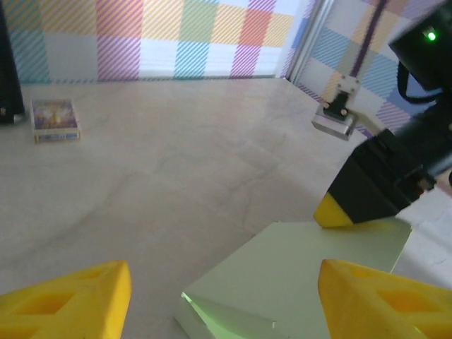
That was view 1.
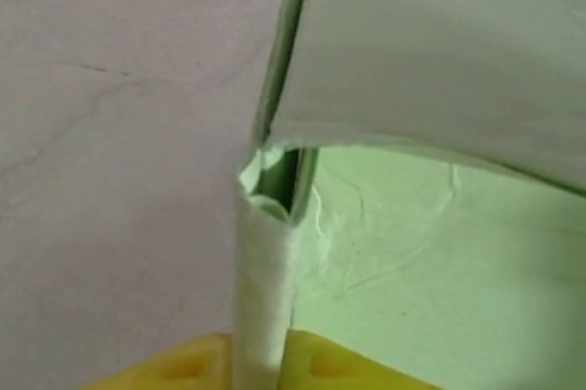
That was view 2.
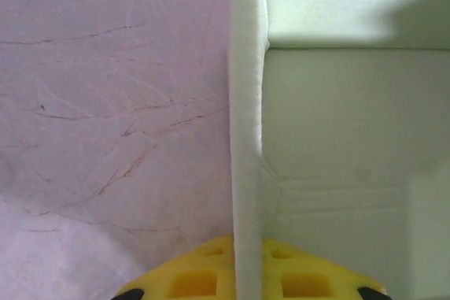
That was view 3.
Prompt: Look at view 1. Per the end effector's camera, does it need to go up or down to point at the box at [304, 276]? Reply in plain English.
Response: Camera frame says down.

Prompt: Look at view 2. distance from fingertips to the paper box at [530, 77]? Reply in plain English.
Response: About 5.5 centimeters.

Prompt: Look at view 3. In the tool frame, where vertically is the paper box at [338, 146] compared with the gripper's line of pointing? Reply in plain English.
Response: Move 2.6 centimeters up.

